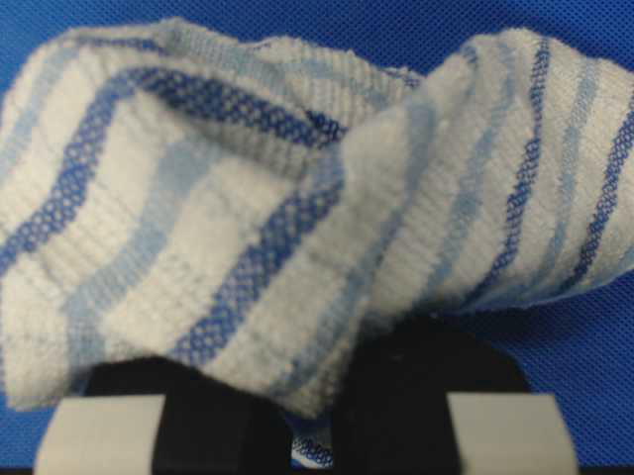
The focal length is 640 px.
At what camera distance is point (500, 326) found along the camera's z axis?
171 mm

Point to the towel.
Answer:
(248, 198)
